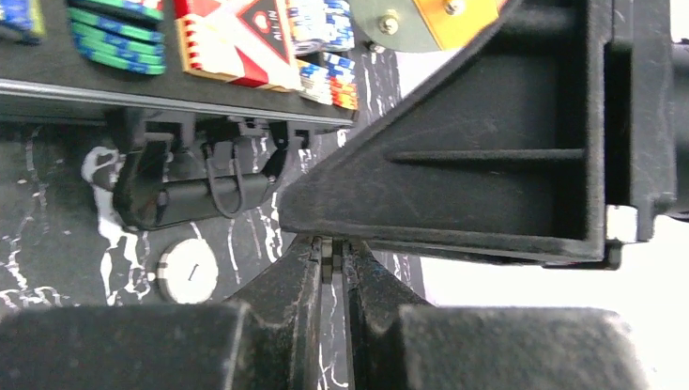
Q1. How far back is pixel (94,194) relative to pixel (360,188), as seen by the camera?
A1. approximately 0.088 m

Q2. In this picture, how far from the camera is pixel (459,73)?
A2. approximately 0.111 m

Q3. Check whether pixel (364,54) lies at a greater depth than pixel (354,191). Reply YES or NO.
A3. YES

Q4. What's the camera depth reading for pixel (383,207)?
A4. approximately 0.110 m

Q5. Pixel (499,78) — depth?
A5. approximately 0.111 m

